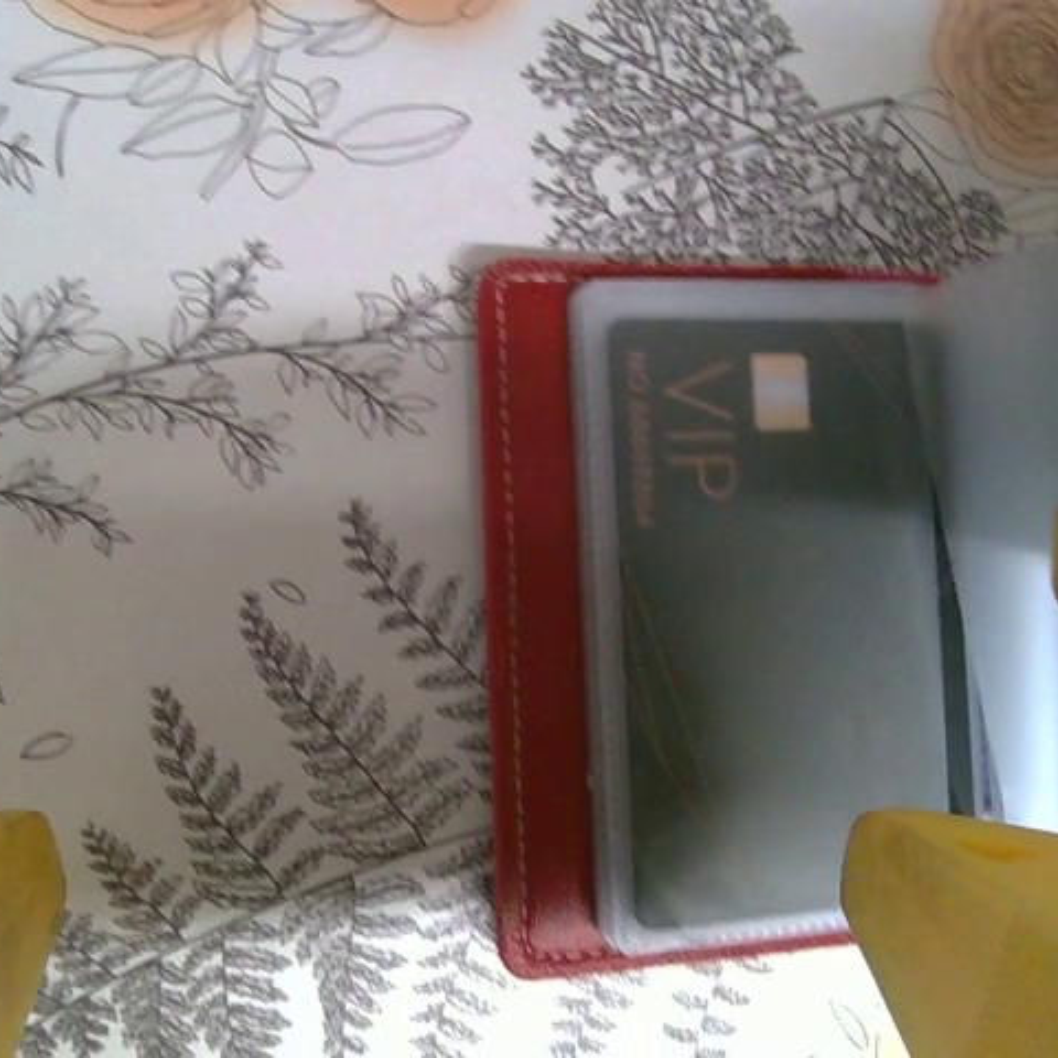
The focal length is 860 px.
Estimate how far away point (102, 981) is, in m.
0.12
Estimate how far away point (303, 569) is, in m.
0.12
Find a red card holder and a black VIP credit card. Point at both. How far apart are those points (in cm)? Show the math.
Red card holder: pixel (552, 937), depth ≈ 12.3 cm
Black VIP credit card: pixel (772, 688), depth ≈ 12.3 cm
Difference across the image ≈ 4.8 cm
Depth difference = 12.3 - 12.3 = 0.0 cm
Total distance = sqrt(difference across the image^2 + depth difference^2) = sqrt(4.8^2 + 0.0^2) = 4.8 cm
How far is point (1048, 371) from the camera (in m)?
0.12
